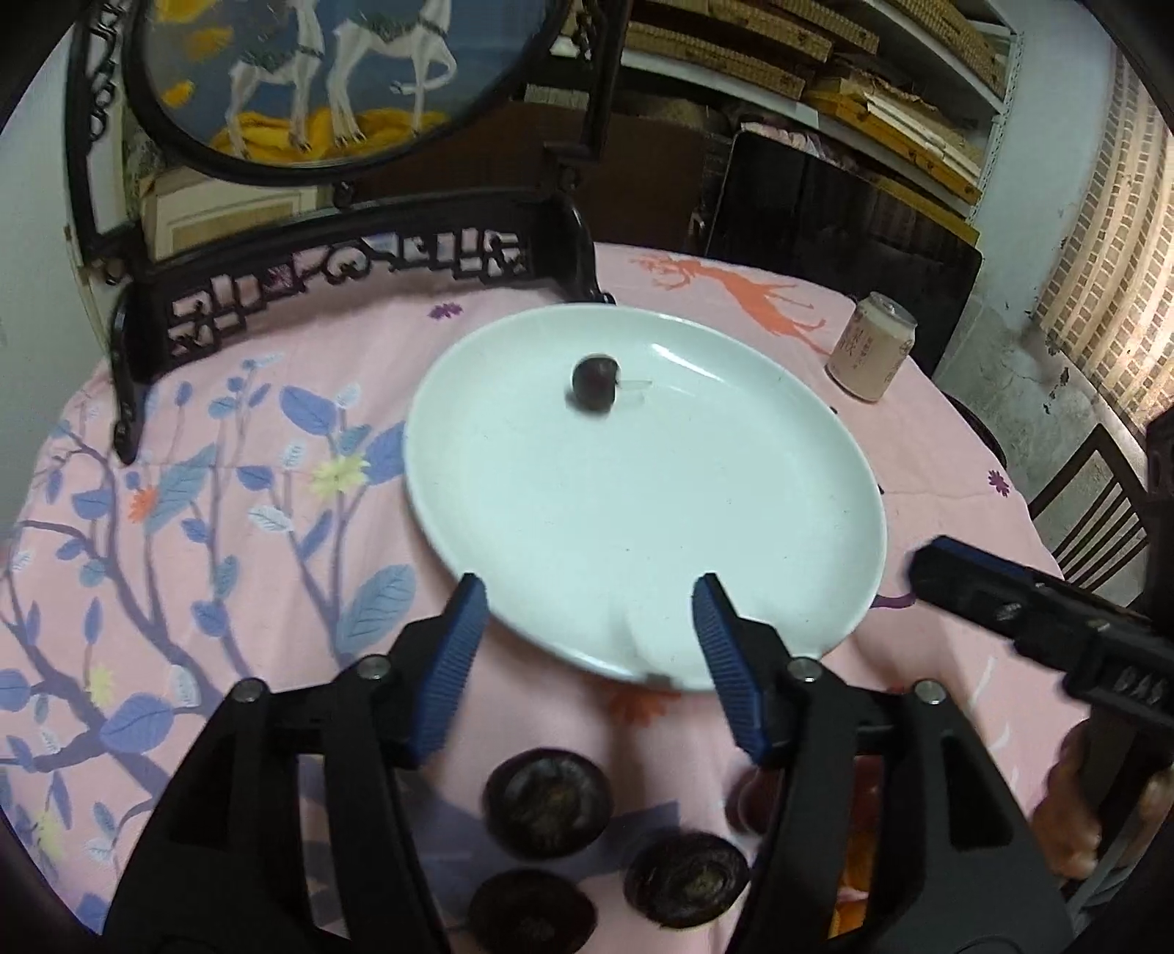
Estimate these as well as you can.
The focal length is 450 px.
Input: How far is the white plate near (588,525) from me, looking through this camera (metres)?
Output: Approximately 0.213 m.
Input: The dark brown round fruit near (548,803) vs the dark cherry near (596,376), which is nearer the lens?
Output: The nearer one is the dark brown round fruit.
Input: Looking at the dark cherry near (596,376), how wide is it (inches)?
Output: Something like 1.1 in.
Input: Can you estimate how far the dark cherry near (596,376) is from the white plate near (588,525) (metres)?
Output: Somewhere around 0.089 m.
